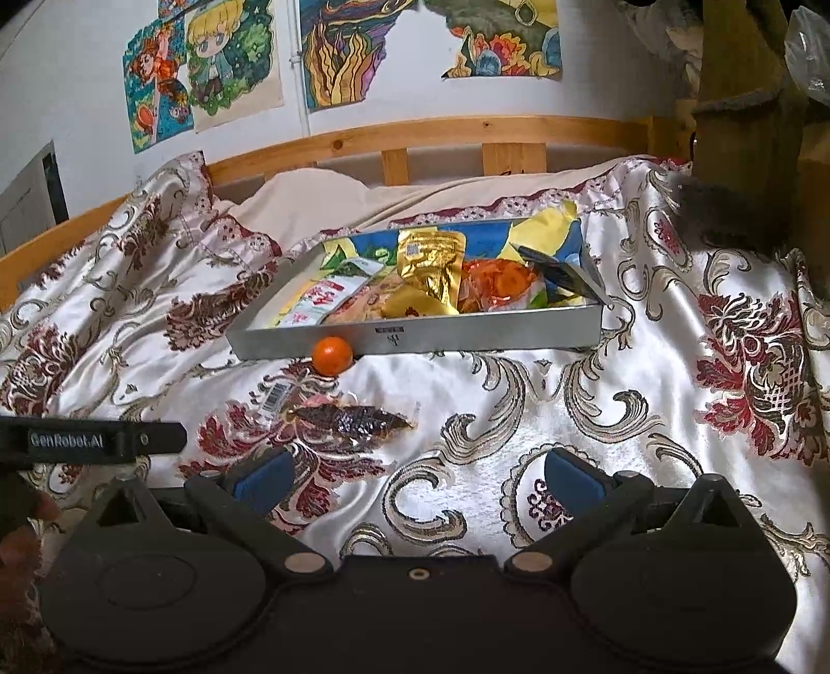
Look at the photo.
**Is the orange snack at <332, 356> small enough across to fit between gripper fingers set to 0.07 metres? Return a boolean.**
true

**Along the camera's depth axis, is the flowery bed cover at <707, 373> farther or closer than the gold packet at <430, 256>?**
closer

**which way should the flowery bed cover at <707, 373> move sideways to be horizontally centered in the image? one word please.**
left

**Relative to the orange snack at <332, 356>, where is the flowery bed cover at <707, 373> along the camera's left/right, up/down and forward/back axes? Give it in m.**
right by 0.273 metres, down by 0.011 metres, back by 0.088 metres

**If the flowery bed cover at <707, 373> were picked up and set down at the gold packet, which way would it have moved across the image: left or right?**
left

